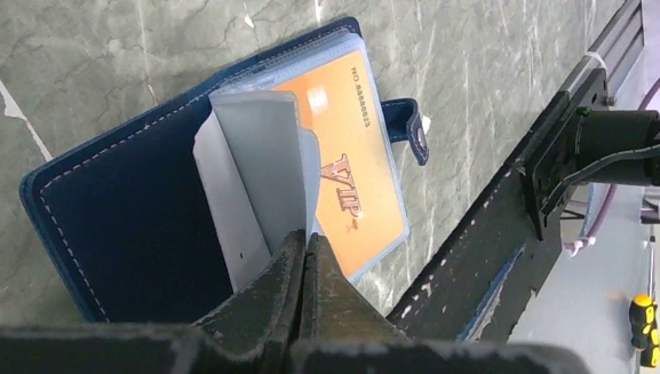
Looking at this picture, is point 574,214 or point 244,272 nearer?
point 244,272

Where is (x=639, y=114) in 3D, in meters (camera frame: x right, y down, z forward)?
(0.249, -0.058, 0.392)

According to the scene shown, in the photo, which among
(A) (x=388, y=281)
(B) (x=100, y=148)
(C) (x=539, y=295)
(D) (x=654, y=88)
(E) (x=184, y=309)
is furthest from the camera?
(D) (x=654, y=88)

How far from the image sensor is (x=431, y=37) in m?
0.269

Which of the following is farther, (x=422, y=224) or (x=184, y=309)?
(x=422, y=224)

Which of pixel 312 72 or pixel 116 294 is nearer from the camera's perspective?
pixel 116 294

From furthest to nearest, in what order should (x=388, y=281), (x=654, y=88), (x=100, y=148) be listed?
(x=654, y=88)
(x=388, y=281)
(x=100, y=148)

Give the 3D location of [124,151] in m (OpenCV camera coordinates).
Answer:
(-0.060, -0.010, 0.144)

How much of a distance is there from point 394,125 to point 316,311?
0.481 feet

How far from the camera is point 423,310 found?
287 millimetres

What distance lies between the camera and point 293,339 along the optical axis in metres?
0.076

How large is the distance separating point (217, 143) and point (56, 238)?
0.054m

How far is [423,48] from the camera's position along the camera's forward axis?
265 mm

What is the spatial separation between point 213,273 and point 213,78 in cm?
6.7

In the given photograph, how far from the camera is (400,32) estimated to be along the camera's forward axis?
0.249m

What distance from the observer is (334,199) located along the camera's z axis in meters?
0.195

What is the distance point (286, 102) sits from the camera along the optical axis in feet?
0.474

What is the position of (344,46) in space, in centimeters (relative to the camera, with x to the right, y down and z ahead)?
(0.6, -5.4, 19.1)

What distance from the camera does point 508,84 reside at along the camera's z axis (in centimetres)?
34.5

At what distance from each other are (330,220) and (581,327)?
1.471 feet

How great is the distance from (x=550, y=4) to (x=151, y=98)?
0.352m

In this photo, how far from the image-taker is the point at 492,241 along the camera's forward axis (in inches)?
13.53

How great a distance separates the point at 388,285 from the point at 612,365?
55.4 centimetres
